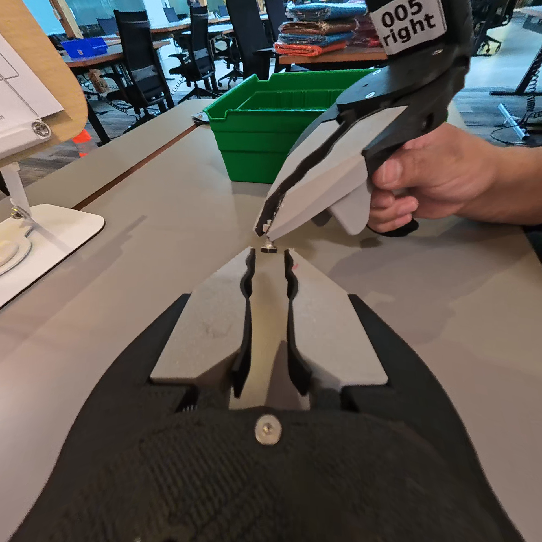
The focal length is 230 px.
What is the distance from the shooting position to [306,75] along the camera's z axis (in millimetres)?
399

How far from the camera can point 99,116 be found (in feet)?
11.72

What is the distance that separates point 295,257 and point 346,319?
48 millimetres

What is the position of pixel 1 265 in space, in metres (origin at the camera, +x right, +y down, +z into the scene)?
(-0.319, -0.006, 0.269)

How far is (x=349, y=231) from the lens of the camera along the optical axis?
0.519ft

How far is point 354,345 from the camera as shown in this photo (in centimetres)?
7.3

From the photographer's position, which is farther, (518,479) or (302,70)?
(302,70)

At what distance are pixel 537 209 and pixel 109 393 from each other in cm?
37.1

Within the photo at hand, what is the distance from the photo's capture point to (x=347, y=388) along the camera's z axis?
0.205 ft

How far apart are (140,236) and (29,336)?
0.15m

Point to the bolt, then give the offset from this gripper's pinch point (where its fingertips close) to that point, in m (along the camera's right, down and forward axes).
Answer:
(268,248), offset (-0.001, 0.000, -0.006)

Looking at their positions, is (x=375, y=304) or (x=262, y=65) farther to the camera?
(x=262, y=65)

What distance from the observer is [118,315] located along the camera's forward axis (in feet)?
0.73

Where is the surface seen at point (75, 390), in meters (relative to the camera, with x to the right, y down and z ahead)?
(-0.153, 0.094, 0.178)

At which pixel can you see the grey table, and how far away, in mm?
(410, 308), 203 mm

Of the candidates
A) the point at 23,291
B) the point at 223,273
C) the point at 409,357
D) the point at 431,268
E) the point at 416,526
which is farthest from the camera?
the point at 23,291

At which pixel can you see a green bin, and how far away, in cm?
(264, 123), 28.6 cm

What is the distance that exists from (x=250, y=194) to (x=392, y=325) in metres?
0.26

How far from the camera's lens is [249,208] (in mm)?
322

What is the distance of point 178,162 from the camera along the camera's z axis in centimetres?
43.8
